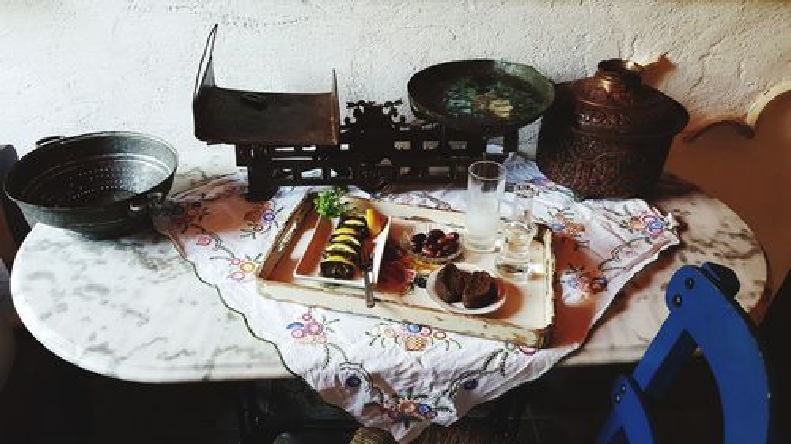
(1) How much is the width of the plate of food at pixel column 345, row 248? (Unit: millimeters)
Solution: 127 millimeters
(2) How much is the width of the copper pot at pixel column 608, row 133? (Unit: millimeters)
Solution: 247 millimeters
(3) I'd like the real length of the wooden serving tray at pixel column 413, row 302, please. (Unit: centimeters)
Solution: 42.8 centimeters
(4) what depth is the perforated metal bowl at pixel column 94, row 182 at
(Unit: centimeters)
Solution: 145.5 centimeters
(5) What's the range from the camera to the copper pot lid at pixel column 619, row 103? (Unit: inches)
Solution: 54.9 inches
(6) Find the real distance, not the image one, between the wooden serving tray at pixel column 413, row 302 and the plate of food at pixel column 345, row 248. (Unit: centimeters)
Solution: 13.8 centimeters
